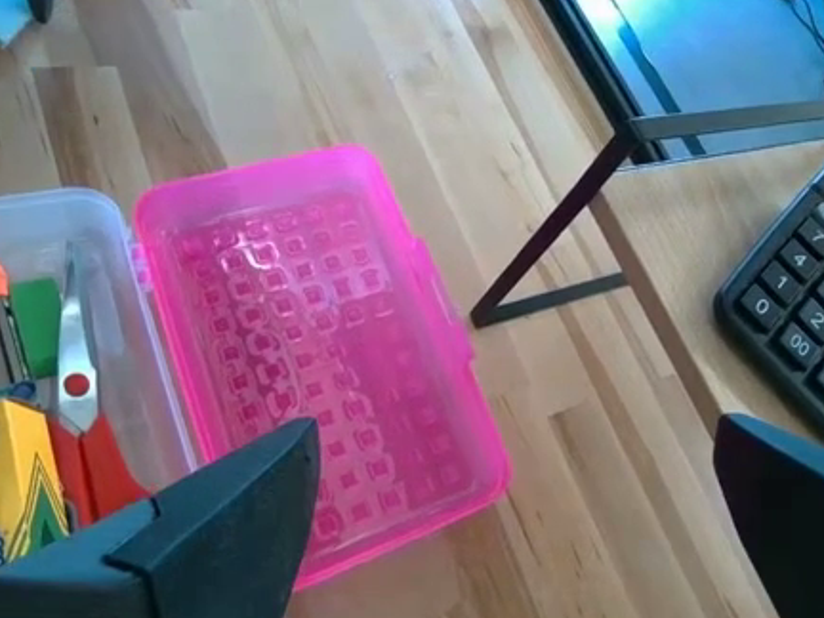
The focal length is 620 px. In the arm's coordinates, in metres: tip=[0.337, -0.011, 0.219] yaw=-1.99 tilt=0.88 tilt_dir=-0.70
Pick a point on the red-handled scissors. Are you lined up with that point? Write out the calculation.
Red-handled scissors: pixel (102, 489)
Going straight down, the gripper lands at: (334, 576)
Offset right in the image ≈ -0.108 m
Offset up in the image ≈ 0.031 m
Image right, in the arm's axes = (cos(yaw), sin(yaw)) = (cos(-1.99), sin(-1.99)) = (-0.407, -0.913)
Image up, in the arm's axes = (-sin(yaw), cos(yaw)) = (0.913, -0.407)
Move = offset right × image right + offset up × image up = -0.108 × (-0.407, -0.913) + 0.031 × (0.913, -0.407) = (0.072, 0.086) m
New position = tip + move = (0.337, -0.011) + (0.072, 0.086) = (0.409, 0.075) m
Length of the move = √(0.072² + 0.086²) = 0.112 m
Lined up (within 0.02 m)? 0.112 ≥ 0.02, so no
